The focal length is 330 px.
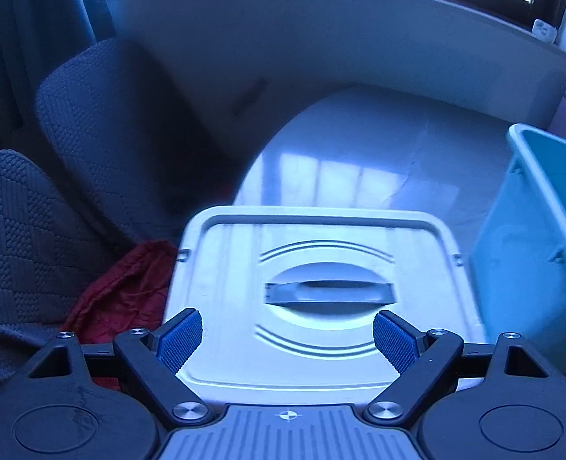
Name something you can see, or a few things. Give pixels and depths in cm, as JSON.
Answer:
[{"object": "glossy tabletop", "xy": [364, 167], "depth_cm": 48.5}, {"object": "grey lid", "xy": [319, 282], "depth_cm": 33.4}]

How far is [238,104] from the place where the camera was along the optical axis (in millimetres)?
799

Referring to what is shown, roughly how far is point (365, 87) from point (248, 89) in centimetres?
28.2

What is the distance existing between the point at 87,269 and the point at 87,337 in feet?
0.45

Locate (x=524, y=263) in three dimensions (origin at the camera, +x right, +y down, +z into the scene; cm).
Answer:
(21.7, 3.0, 24.3)

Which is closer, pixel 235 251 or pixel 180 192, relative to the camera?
pixel 235 251

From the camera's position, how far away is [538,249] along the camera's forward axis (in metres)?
0.22

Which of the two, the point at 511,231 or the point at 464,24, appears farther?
the point at 464,24

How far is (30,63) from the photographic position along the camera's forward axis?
0.54 metres

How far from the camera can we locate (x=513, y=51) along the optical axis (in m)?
0.53

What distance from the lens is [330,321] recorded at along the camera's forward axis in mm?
306

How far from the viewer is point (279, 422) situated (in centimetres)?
5.2

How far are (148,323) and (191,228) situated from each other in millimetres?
282

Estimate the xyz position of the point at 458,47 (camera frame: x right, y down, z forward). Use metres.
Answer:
(0.378, -0.398, 0.574)

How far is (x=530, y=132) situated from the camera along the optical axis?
0.879ft

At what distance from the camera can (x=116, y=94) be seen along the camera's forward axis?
60.2 centimetres

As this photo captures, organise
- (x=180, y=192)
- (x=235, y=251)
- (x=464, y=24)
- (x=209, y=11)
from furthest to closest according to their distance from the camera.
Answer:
(x=180, y=192), (x=209, y=11), (x=464, y=24), (x=235, y=251)

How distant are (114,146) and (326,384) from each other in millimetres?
585
